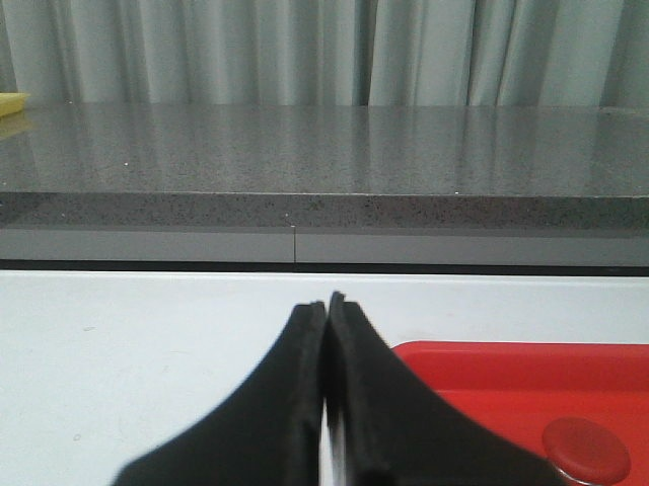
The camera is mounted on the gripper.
**Question:** Tell me which of the spot at [150, 55] and the spot at [266, 358] sits nearer to the lens. Reply in plain English.
**Answer:** Between the spot at [150, 55] and the spot at [266, 358], the one closer to the camera is the spot at [266, 358].

**Question:** How far back from the lens is the spot at [248, 305]? Round it. Reply in plain English.
**Answer:** The z-distance from the camera to the spot at [248, 305] is 20 in.

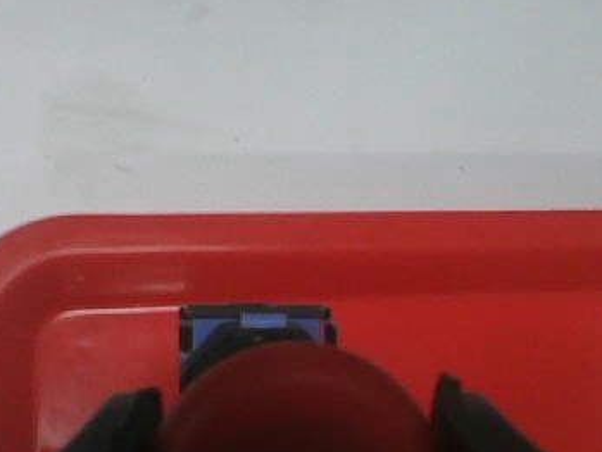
**Question:** How far back from the lens is the spot at [361, 252]? Round it. Reply in plain English.
**Answer:** The z-distance from the camera to the spot at [361, 252] is 11 in.

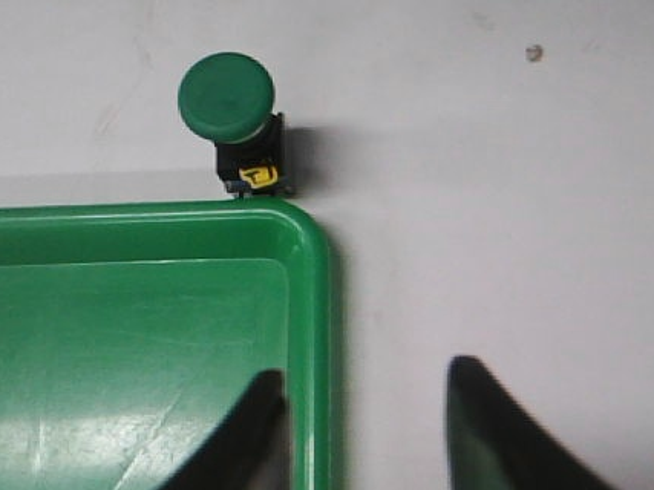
**Question:** How far back from the lens is the spot at [35, 296]? Round it. Reply in plain English.
**Answer:** The z-distance from the camera to the spot at [35, 296] is 14 in.

